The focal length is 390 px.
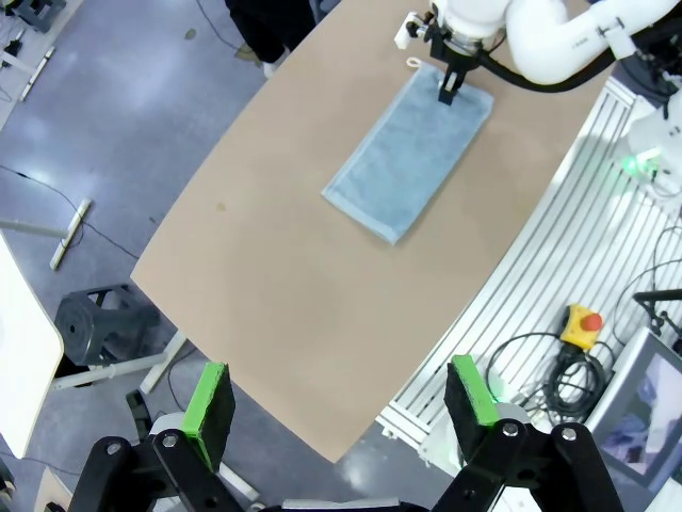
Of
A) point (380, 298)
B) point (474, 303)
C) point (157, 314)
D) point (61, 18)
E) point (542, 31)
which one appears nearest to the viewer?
point (542, 31)

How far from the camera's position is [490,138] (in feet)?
2.227

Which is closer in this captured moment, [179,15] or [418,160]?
[418,160]

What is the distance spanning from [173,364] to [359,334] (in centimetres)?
138.7

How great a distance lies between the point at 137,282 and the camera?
2.583ft

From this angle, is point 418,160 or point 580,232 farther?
point 580,232

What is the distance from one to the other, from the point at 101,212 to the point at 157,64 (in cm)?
92.2

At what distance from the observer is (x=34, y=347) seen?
0.852m

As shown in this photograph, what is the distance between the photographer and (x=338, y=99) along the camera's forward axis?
0.738m

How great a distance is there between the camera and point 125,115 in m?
1.899

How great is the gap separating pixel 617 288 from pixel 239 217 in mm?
860

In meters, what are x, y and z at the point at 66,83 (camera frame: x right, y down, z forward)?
(-1.949, -1.271, 2.046)

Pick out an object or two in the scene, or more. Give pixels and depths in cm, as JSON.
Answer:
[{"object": "yellow stop button", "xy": [582, 323], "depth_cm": 68.2}]

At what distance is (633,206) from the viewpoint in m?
0.739

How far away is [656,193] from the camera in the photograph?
70.3 centimetres

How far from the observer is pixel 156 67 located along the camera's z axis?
1.889 metres

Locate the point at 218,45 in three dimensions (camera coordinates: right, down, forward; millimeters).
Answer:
(-665, -1188, 1820)

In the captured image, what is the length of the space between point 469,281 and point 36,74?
3392mm
